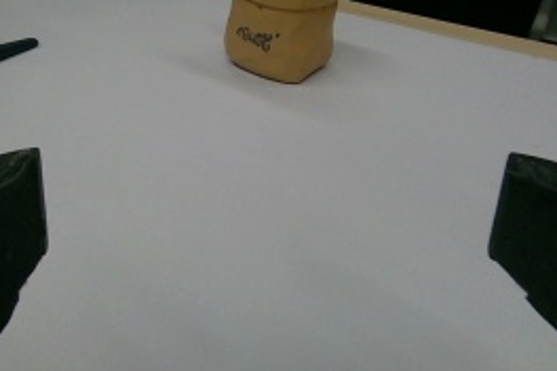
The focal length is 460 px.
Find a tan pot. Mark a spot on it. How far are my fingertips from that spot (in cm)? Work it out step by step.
Where the fingertips would meet: at (257, 155), depth ≈ 11.2 cm
Tan pot: at (279, 30), depth ≈ 32.7 cm
Ahead = object depth − fingertip depth = 32.7 − 11.2 = 21.5 cm
Right of the fingertips ≈ 3.3 cm
Down from the fingertips ≈ -7.6 cm
Straight-line distance = √(ahead² + right² + down²) = √(21.5² + 3.3² + (-7.6)²) = 23.0 cm
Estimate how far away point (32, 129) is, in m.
0.305
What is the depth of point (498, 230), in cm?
8.3
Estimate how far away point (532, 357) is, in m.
0.169
